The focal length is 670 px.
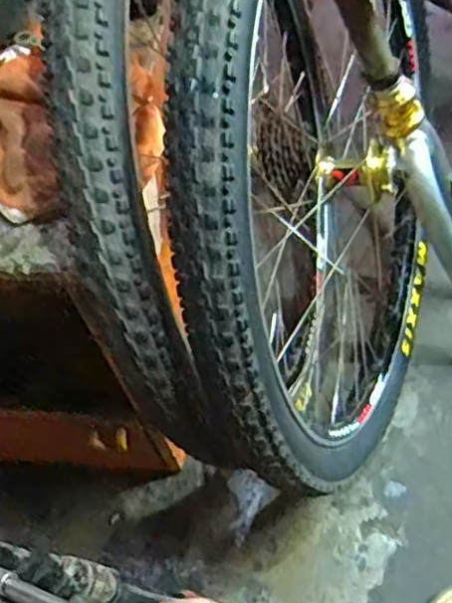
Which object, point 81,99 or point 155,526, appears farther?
point 155,526

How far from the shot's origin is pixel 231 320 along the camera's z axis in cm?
44.1

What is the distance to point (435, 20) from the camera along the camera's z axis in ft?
4.393

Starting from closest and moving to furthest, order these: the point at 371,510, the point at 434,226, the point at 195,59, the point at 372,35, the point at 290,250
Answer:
1. the point at 195,59
2. the point at 372,35
3. the point at 434,226
4. the point at 371,510
5. the point at 290,250

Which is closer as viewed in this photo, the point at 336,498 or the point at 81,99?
the point at 81,99

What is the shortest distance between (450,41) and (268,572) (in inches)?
42.51

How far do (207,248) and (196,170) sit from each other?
48mm

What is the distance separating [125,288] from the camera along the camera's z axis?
17.95 inches

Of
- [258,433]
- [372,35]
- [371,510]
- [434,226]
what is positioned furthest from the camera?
[371,510]

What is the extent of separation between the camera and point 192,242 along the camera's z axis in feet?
1.396

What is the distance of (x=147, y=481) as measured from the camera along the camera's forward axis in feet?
2.880

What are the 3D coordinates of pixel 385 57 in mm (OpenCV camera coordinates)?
(149, -228, 614)

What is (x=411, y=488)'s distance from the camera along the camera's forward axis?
0.849 m

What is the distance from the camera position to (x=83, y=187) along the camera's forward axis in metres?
0.439

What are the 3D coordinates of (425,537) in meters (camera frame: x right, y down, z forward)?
(0.247, 0.292, 0.815)

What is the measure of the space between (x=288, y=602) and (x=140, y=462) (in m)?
0.249

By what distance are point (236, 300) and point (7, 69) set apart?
289mm

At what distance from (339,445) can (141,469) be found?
1.022 feet

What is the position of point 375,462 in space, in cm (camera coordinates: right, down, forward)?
(19.7, 21.1, 86.8)

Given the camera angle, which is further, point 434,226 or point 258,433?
point 434,226

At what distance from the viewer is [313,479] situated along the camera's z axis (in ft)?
1.903

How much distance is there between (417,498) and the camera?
841mm

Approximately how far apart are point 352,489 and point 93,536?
0.337 meters
